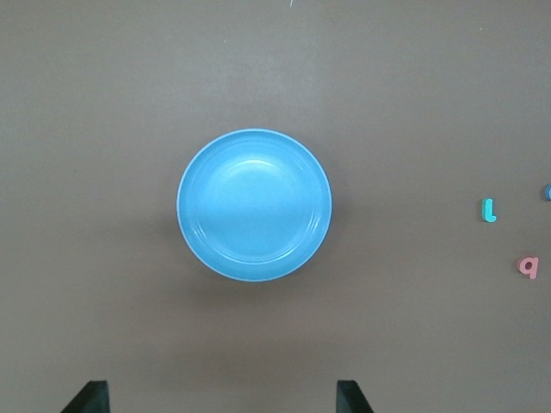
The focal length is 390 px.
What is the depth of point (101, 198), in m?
0.510
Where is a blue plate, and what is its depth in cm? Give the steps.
Pixel: (255, 198)
Edge pixels: (177, 205), (331, 205)
Size in pixels = 331 - 177 = 154 px
Real size ≈ 19.6 cm
Depth = focal length × real size / size in pixels = 390 × 19.6 / 154 = 49.6 cm
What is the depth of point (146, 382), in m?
0.580
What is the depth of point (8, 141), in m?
0.491
